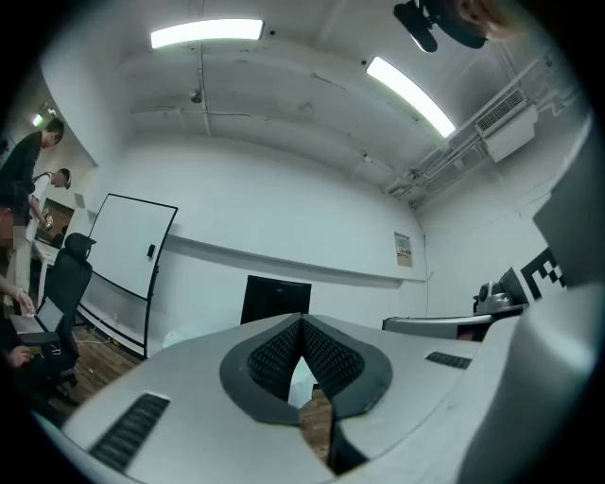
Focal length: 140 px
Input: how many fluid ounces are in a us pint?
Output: there are 16 us fluid ounces in a us pint.
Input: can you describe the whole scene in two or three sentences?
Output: it's a wide fisheye view of a white-walled room with two bright ceiling lights and a whiteboard on a stand. a few people are on the left near a black office chair. a pale grey surface with dark textured gripper pads fills the bottom of the view.
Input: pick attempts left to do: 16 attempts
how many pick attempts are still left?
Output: 16 attempts
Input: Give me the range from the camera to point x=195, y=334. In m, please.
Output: 0.74 meters.
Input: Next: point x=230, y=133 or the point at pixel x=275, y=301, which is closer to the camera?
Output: The point at pixel x=275, y=301.
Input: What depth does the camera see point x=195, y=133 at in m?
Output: 1.52 meters.
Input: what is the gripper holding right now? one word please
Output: nothing
